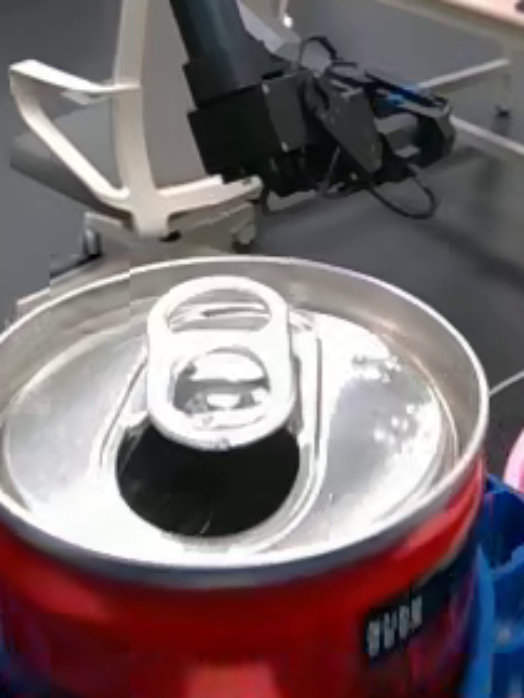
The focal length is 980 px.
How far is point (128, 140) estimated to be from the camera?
1.737 m

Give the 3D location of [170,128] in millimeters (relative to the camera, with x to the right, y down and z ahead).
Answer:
(-170, -411, 1786)

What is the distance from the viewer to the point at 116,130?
5.699ft

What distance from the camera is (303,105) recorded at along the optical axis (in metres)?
0.448

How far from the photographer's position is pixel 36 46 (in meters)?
3.799

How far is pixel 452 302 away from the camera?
2344 millimetres

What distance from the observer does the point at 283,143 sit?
1.418 feet

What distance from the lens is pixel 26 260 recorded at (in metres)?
2.460

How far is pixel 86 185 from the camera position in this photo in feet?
5.951

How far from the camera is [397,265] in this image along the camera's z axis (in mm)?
2485

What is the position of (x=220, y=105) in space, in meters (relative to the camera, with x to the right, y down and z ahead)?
(-0.019, -0.111, 0.436)
